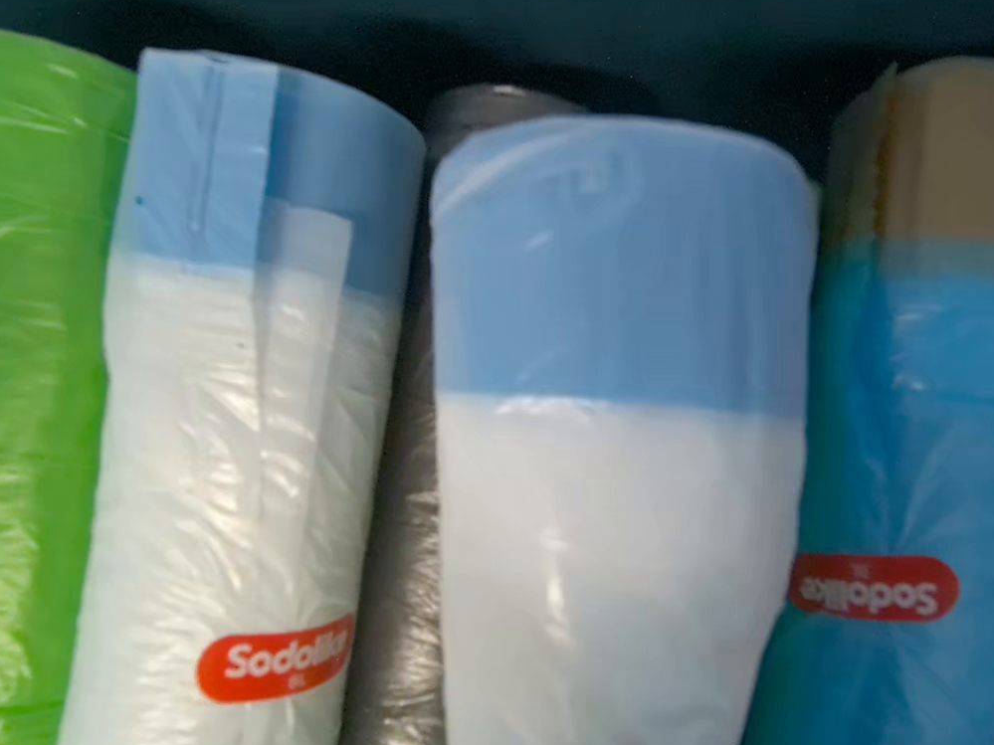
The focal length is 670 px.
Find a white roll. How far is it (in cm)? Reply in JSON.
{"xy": [612, 515], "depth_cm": 6.8}
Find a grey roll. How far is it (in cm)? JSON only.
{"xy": [404, 454], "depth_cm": 12.4}
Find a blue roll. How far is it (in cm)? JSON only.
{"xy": [942, 454], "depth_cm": 10.1}
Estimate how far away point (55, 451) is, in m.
0.107
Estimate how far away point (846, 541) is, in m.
0.106
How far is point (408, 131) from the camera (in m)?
0.107
